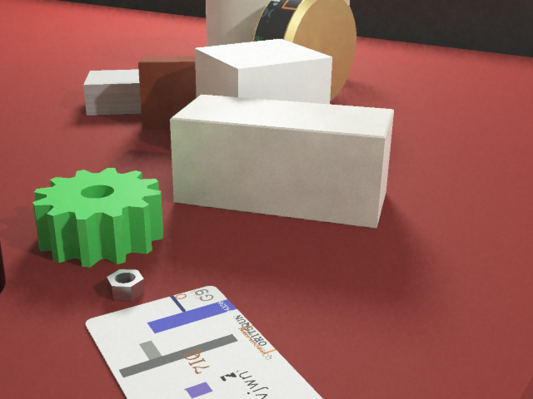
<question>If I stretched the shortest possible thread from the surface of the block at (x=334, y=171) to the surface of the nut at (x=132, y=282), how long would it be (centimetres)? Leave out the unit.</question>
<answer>7.7</answer>
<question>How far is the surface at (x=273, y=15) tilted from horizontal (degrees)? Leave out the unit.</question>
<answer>50</answer>
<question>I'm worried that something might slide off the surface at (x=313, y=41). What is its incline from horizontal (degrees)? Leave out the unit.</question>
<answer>90</answer>
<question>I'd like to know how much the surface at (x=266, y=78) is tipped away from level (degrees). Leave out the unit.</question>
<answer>90</answer>
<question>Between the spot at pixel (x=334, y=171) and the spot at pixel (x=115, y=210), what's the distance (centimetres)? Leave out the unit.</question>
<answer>10.2</answer>
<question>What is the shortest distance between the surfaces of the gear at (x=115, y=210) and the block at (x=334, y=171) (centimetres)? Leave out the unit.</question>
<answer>1.9</answer>
